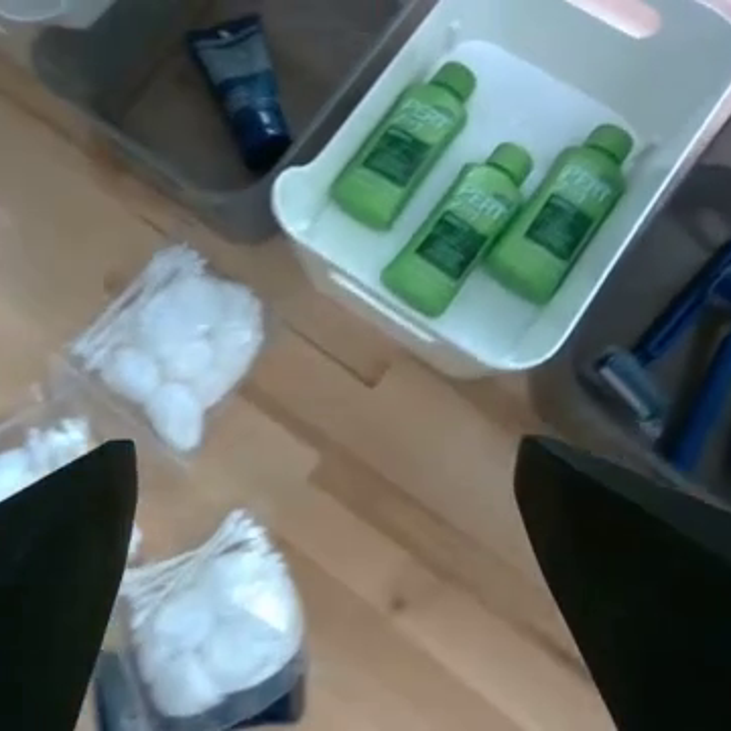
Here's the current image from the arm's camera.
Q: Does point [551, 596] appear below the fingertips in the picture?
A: Yes.
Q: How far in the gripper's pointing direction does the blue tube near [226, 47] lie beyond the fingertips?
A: 323 millimeters.
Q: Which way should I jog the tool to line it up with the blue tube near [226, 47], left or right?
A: Left.
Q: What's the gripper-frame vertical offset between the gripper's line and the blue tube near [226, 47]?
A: Up 91 millimeters.
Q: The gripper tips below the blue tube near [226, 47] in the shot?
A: Yes.
